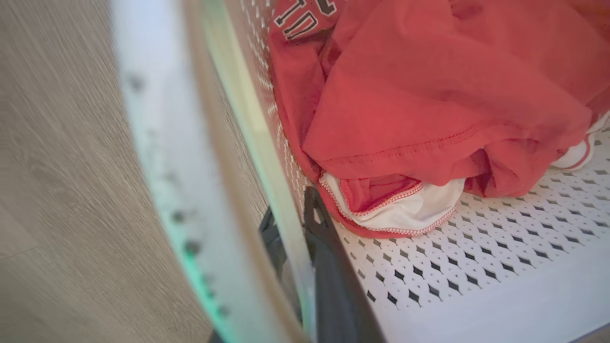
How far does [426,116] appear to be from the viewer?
0.129 m

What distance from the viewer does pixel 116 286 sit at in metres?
0.309

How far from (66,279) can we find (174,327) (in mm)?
165

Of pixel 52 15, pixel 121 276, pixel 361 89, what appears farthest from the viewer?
pixel 121 276

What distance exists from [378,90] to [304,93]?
4.3cm

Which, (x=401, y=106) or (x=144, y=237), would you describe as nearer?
(x=401, y=106)

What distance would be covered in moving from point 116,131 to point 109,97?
0.034 m

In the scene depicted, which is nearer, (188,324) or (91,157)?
(91,157)

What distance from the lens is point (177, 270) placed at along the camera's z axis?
1.029 feet

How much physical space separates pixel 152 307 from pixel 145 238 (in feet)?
0.422

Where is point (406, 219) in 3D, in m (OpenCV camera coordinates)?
(0.068, 0.037, 0.153)

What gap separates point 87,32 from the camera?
202mm

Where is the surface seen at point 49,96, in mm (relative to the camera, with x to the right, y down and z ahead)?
(-247, -65, 214)

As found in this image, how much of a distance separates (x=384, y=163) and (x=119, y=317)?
0.442 metres

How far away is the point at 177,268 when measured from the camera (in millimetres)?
313

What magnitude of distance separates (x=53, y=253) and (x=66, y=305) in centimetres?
9.7

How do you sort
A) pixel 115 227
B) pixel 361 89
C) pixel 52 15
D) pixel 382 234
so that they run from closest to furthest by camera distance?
pixel 361 89 → pixel 382 234 → pixel 52 15 → pixel 115 227

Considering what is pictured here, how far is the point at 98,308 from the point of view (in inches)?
12.58

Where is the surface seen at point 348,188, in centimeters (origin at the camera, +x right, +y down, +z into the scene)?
(2.9, 1.6, 15.0)

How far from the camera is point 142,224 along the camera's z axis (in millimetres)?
280

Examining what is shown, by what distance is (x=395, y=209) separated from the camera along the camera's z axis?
0.150 m

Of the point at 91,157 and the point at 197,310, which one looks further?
the point at 197,310

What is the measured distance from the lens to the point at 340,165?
144 mm
